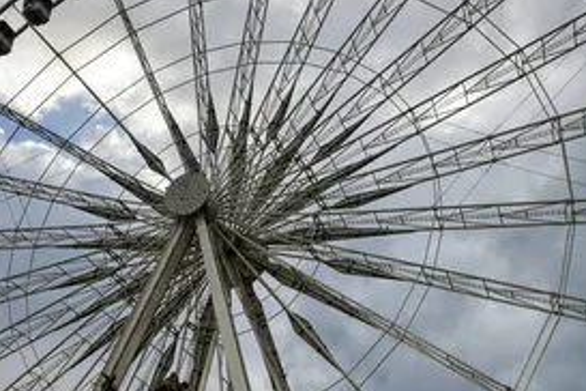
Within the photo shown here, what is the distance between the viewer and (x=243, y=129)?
19.6 m

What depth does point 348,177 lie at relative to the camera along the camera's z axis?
18.9m

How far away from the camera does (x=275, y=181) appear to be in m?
19.4

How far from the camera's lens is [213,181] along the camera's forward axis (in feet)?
63.3

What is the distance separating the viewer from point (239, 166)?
64.0 ft

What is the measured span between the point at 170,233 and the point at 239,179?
166 cm

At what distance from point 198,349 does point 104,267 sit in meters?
2.48

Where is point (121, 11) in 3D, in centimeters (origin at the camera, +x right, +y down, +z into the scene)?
(-365, -388, 2201)

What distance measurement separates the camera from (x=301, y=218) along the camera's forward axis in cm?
1901

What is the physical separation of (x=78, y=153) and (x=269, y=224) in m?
4.31

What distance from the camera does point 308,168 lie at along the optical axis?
62.9 feet

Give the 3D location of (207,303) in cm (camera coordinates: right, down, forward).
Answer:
(-170, 214, 2000)

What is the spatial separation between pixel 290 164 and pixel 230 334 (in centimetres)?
404

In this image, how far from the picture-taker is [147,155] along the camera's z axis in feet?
66.0

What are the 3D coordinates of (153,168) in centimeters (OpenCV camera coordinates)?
(-272, -51, 1999)

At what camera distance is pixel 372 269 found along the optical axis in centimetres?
1854
